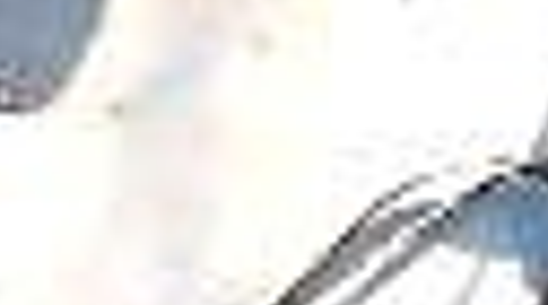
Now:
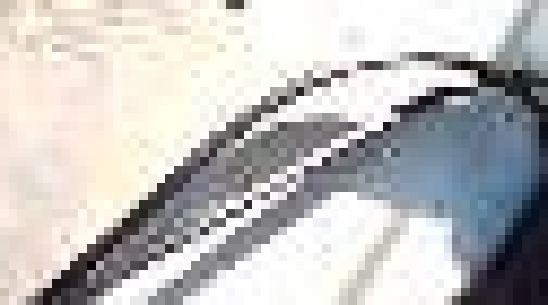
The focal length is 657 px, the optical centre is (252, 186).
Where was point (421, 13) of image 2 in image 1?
[484, 134]
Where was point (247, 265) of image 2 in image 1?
[387, 292]
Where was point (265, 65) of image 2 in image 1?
[385, 177]
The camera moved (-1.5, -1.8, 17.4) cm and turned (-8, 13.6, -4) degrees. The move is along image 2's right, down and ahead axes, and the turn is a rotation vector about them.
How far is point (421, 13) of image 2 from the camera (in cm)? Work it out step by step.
In image 1: (484, 134)
Lens distortion: too large to triangulate
Estimated depth: about 21.7 cm
